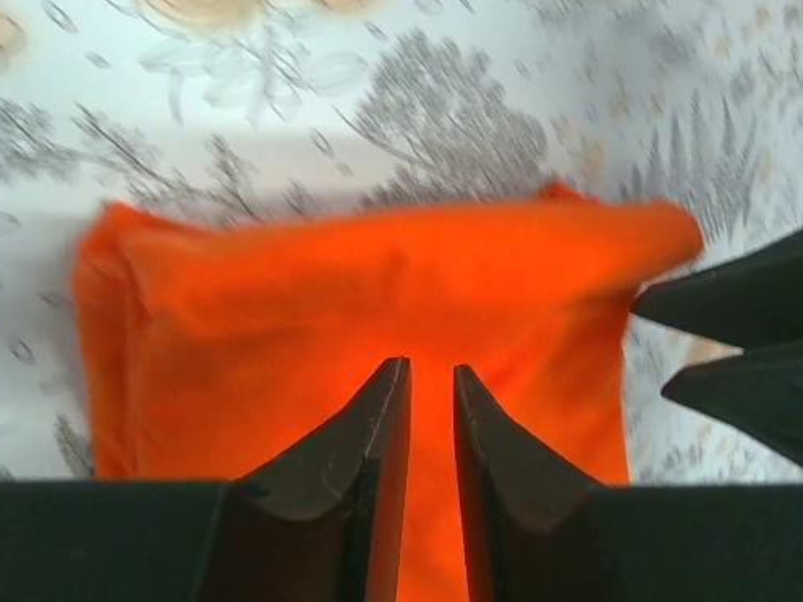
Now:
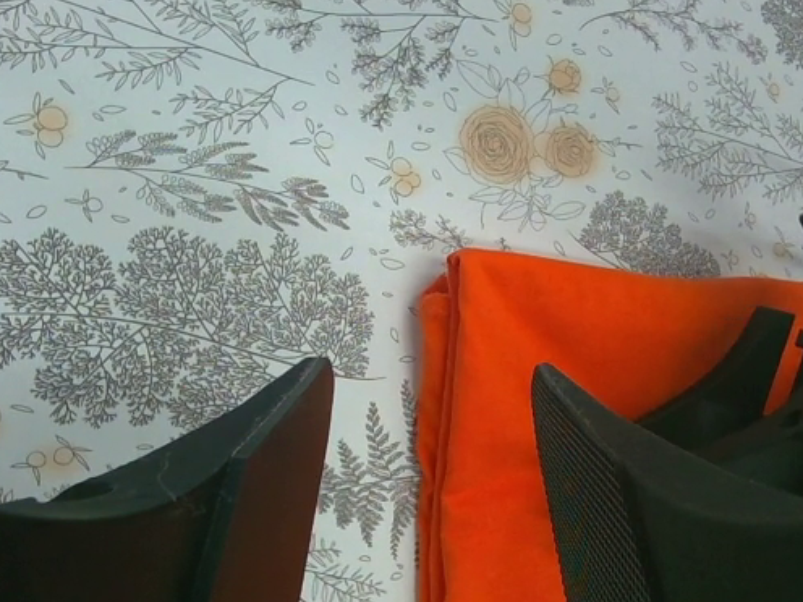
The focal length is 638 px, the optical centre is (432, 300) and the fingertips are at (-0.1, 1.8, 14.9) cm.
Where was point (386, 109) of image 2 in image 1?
out of view
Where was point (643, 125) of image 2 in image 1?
out of view
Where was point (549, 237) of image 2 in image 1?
[305, 125]
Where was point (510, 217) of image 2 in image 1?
[232, 98]
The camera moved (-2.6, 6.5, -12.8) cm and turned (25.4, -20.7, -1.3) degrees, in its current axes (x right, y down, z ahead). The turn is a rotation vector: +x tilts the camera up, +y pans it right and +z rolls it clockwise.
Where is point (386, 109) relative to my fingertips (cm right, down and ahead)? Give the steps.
In image 1: out of view, so can't triangulate
Depth by eye ≈ 29.2 cm
Right of the camera = (x - centre x) * depth / focal length = (386 - 432) * 29.2 / 638 = -2.1 cm
Down from the camera = (y - centre y) * depth / focal length = (109 - 300) * 29.2 / 638 = -8.7 cm
From the fingertips = (right, down, depth) - fingertips = (-2.1, -8.7, 29.2) - (-0.1, 1.8, 14.9) = (-2.0, -10.5, 14.3) cm
Would closing now pinch that exact spot? no
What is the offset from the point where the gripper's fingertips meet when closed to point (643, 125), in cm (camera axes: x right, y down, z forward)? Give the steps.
In image 1: out of view, so can't triangulate
Depth by eye ≈ 34.1 cm
Right of the camera = (x - centre x) * depth / focal length = (643 - 432) * 34.1 / 638 = 11.3 cm
Down from the camera = (y - centre y) * depth / focal length = (125 - 300) * 34.1 / 638 = -9.4 cm
From the fingertips = (right, down, depth) - fingertips = (11.3, -9.4, 34.1) - (-0.1, 1.8, 14.9) = (11.4, -11.2, 19.2) cm
Would closing now pinch that exact spot? no
